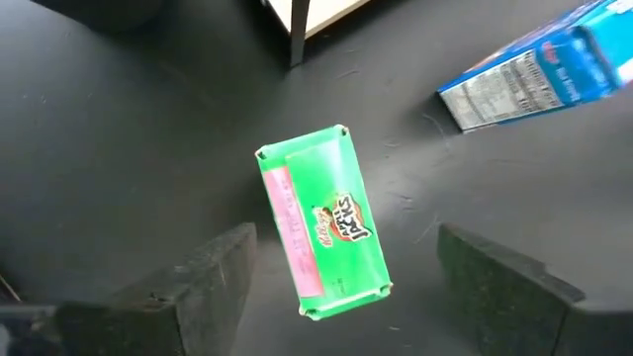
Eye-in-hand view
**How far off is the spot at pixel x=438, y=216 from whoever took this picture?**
27.1 centimetres

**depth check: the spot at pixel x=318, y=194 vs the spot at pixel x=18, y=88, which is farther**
the spot at pixel x=18, y=88

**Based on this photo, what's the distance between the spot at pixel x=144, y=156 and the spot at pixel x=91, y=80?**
6.7 centimetres

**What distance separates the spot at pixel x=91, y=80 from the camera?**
23.4 centimetres

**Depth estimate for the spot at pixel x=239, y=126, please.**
24.9 centimetres

